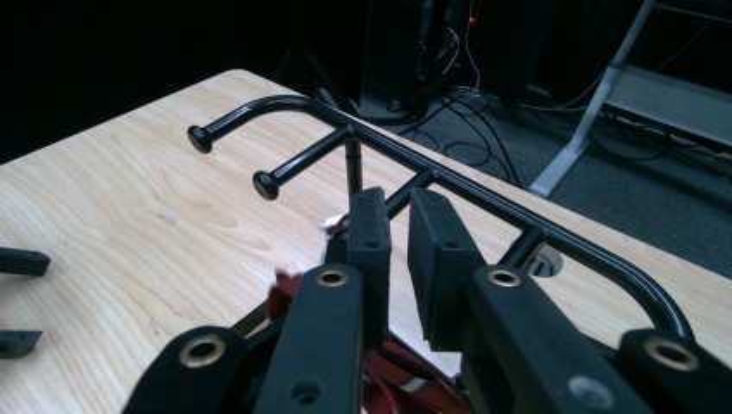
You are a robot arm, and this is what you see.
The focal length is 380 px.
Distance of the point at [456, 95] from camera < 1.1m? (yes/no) No
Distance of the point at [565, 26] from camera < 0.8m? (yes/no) No
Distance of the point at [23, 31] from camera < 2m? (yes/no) Yes
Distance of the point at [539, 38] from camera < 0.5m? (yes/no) No
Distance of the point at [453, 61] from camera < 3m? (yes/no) Yes
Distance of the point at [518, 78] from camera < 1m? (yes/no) No
